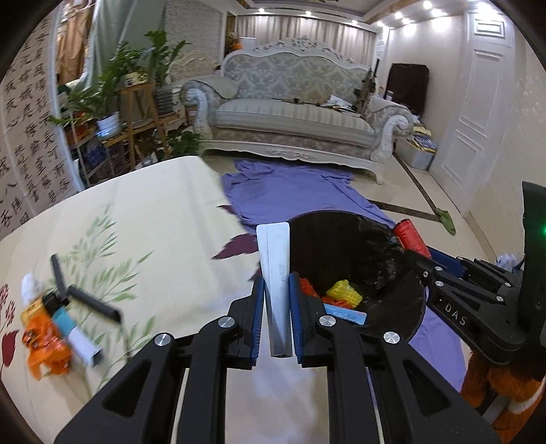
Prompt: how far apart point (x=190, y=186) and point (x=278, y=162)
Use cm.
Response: About 144.9 centimetres, straight-line.

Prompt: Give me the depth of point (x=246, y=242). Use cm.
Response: Point (x=246, y=242) sits about 21.7 centimetres away.

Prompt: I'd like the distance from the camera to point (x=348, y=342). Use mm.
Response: Looks like 62 millimetres.

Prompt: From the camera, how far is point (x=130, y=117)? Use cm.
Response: Looks like 88.1 centimetres.

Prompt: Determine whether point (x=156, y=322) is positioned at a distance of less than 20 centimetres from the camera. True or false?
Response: True.

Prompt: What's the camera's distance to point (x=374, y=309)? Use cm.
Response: Estimated at 34.8 centimetres.

